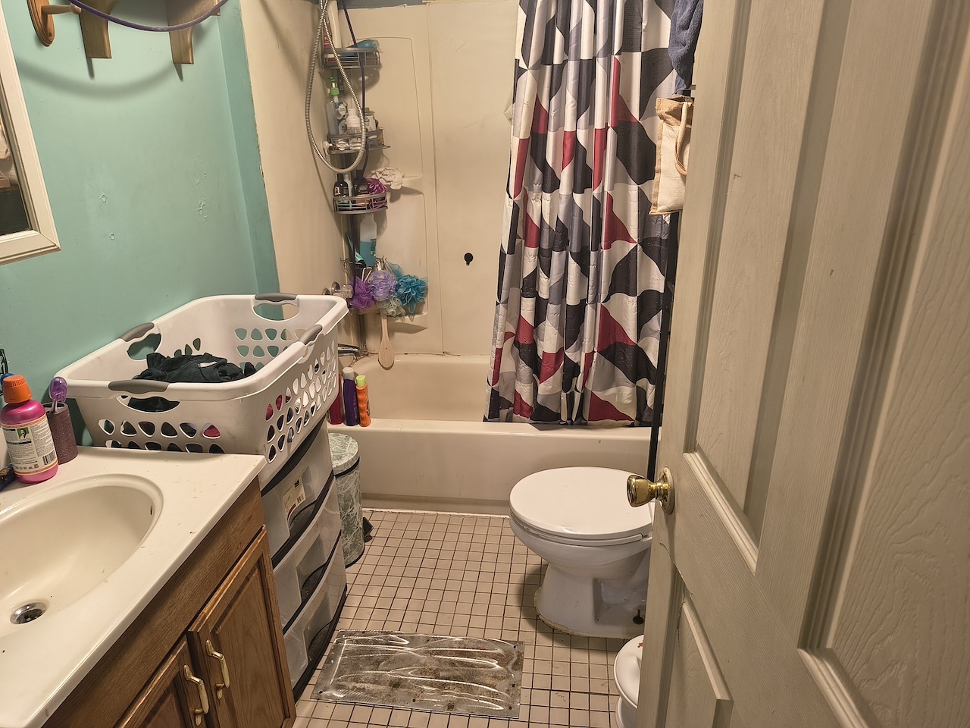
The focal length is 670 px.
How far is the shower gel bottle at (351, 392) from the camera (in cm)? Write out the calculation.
Edges: (347, 366), (352, 426)
True size ≈ 21.8 cm
Apparent size = √((352 - 347)² + (426 - 366)²) = 60 px
Depth = focal length × true size / apparent size = 670 × 21.8 / 60 = 243.4 cm
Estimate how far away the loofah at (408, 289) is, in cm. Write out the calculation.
Edges: (397, 264), (407, 315)
True size ≈ 22.6 cm
Apparent size = √((407 - 397)² + (315 - 264)²) = 52 px
Depth = focal length × true size / apparent size = 670 × 22.6 / 52 = 291.2 cm
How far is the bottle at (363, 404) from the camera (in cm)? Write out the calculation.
Edges: (360, 374), (365, 427)
True size ≈ 19.3 cm
Apparent size = √((365 - 360)² + (427 - 374)²) = 53 px
Depth = focal length × true size / apparent size = 670 × 19.3 / 53 = 244.0 cm
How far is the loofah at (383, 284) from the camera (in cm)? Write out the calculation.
Edges: (381, 269), (381, 303)
True size ≈ 14.3 cm
Apparent size = 303 - 269 = 34 px
Depth = focal length × true size / apparent size = 670 × 14.3 / 34 = 281.8 cm
